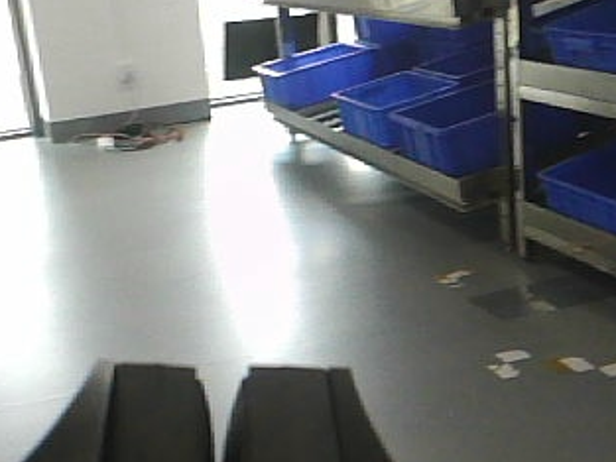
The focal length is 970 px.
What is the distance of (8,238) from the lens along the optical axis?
338.9 centimetres

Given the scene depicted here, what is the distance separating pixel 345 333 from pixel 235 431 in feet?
7.583

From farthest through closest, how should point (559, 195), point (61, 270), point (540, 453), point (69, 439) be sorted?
point (61, 270)
point (559, 195)
point (540, 453)
point (69, 439)

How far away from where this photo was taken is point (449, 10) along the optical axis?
273.9 centimetres

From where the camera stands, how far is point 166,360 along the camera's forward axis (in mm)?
2319

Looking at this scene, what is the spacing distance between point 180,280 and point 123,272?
0.225 m

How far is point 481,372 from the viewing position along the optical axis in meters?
2.159

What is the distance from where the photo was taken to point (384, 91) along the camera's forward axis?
3598 mm

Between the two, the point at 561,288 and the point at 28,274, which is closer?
the point at 561,288

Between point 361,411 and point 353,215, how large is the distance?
10.597 feet

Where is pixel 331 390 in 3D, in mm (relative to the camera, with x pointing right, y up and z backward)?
(3, -18, -109)

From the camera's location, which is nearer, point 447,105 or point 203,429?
point 203,429

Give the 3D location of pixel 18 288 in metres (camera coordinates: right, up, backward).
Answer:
(-0.877, -0.175, -2.890)

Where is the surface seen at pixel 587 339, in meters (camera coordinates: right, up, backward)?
(0.620, -0.242, -2.290)

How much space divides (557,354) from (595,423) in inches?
11.85

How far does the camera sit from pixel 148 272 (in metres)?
2.946

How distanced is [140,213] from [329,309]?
1255 millimetres

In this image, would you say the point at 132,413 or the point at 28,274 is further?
the point at 28,274

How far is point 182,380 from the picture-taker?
0.111 m

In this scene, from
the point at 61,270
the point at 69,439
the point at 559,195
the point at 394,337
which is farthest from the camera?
the point at 61,270

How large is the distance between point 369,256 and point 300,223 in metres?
0.450

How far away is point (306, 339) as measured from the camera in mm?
2391

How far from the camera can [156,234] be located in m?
3.308
